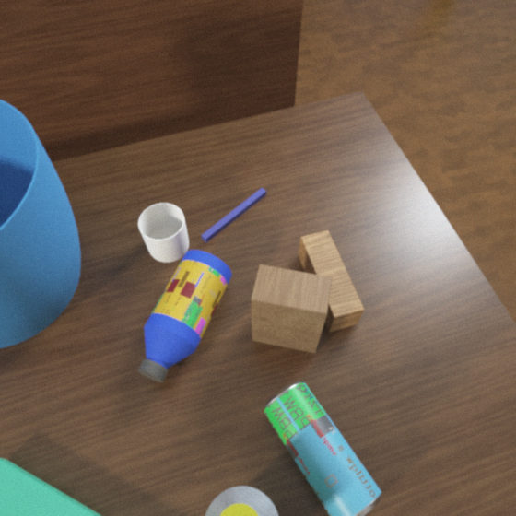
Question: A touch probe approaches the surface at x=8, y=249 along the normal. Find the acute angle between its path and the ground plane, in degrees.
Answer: 0

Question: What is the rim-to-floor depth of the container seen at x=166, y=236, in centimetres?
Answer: 4.8

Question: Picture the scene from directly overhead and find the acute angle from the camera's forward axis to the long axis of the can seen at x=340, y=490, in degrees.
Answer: 33

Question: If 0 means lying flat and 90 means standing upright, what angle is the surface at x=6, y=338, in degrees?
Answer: 75

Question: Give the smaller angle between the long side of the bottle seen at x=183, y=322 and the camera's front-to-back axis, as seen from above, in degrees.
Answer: 22

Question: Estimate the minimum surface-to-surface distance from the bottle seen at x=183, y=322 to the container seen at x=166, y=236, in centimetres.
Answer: 2.1

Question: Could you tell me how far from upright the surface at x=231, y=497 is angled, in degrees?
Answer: 26

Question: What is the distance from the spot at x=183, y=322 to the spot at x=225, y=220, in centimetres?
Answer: 18.2

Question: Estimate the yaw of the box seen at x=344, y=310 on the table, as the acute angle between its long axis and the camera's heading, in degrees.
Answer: 16

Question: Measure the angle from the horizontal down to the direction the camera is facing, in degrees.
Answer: 59

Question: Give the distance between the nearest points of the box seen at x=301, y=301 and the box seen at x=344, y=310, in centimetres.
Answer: 0.6

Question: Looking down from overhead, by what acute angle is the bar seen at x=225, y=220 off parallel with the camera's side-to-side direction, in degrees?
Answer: 45

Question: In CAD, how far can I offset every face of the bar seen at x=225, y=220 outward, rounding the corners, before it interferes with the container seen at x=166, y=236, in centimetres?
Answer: 1.8

